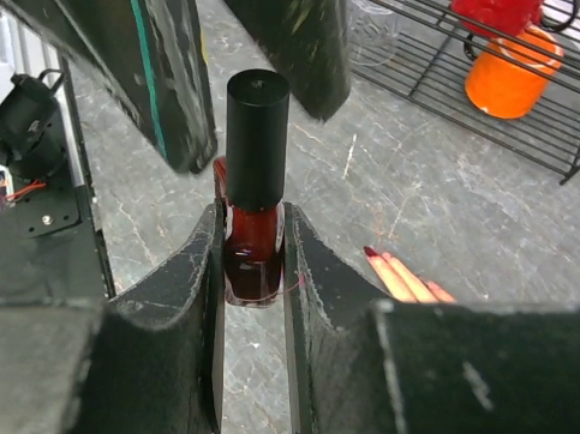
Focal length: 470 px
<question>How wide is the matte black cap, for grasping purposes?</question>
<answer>0.014m</answer>
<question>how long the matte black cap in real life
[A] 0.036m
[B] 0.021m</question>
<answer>[A]</answer>
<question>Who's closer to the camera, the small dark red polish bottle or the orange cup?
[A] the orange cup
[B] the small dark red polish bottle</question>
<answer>[B]</answer>
